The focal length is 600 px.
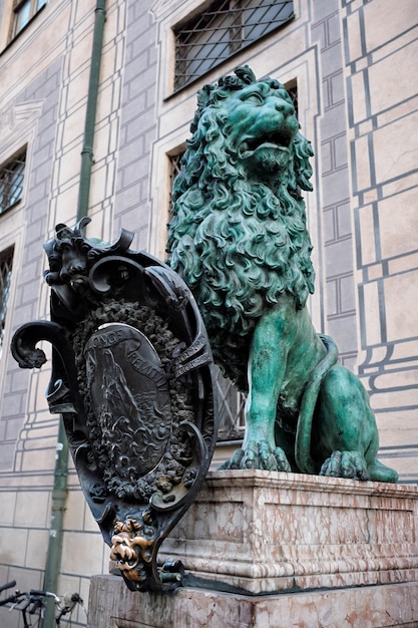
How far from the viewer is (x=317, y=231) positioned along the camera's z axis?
4207 millimetres

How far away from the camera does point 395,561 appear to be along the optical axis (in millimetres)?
1967

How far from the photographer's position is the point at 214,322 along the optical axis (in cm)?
190

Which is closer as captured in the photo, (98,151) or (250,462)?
(250,462)

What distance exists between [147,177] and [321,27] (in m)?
2.19

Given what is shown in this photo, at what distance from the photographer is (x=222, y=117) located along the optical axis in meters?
2.04

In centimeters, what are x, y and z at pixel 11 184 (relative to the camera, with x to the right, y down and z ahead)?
(-293, -192, 889)

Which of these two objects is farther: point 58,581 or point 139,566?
point 58,581

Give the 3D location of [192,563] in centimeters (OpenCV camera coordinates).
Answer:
(-4, 66, 160)

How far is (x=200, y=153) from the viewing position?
2.07m

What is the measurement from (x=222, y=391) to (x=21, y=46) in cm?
700

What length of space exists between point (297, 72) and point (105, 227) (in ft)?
8.48

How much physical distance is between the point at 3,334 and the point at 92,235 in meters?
2.07

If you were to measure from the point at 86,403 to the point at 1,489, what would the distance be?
539 cm

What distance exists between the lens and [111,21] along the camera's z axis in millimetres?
7426

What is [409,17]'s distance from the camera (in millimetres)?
4102

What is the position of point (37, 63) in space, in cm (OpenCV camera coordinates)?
(-246, -359, 862)

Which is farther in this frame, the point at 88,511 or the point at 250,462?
the point at 88,511

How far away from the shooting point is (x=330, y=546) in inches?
68.5

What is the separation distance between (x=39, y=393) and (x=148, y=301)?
17.0 feet

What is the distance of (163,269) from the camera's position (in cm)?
165

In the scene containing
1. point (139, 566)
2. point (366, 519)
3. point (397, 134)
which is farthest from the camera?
point (397, 134)

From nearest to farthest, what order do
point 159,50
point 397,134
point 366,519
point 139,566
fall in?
point 139,566 → point 366,519 → point 397,134 → point 159,50
